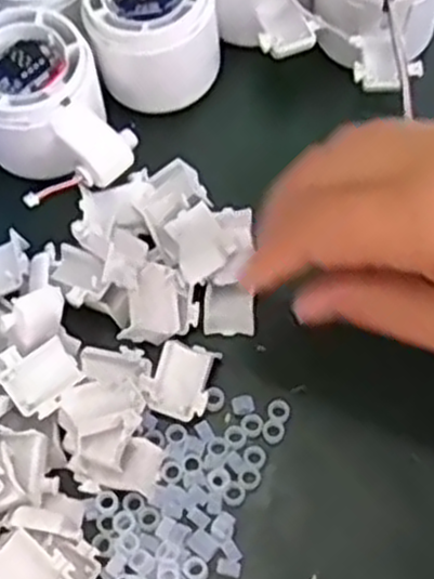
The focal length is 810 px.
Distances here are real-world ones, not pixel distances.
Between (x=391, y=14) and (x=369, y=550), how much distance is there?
228 mm

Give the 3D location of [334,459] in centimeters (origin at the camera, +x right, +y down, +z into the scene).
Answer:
(4.8, 6.9, 32.0)

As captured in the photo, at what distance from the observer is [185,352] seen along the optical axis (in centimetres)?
33.4

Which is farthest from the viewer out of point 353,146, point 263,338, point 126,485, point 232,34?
point 232,34

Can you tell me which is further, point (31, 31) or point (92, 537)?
point (31, 31)

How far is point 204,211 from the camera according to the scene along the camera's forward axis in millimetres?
355

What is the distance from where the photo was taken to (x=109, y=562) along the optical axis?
0.975 feet

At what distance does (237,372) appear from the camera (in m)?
0.339

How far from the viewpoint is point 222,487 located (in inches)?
12.28

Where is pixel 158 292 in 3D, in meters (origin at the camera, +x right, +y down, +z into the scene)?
(-0.025, 0.002, 0.342)

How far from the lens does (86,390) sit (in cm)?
31.6

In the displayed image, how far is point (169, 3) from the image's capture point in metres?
0.369

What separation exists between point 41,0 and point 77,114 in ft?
0.185

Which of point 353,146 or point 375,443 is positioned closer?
point 353,146

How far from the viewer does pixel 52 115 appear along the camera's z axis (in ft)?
1.145

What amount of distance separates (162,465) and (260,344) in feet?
0.220

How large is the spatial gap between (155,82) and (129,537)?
0.207 m

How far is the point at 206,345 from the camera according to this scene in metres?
0.343

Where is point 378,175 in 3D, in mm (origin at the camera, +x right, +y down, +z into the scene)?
(51, -35, 259)

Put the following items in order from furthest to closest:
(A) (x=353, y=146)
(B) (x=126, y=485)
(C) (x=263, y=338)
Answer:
(C) (x=263, y=338)
(B) (x=126, y=485)
(A) (x=353, y=146)

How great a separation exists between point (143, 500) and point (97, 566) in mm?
31

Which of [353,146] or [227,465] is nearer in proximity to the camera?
[353,146]

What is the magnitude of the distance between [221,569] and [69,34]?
0.765 feet
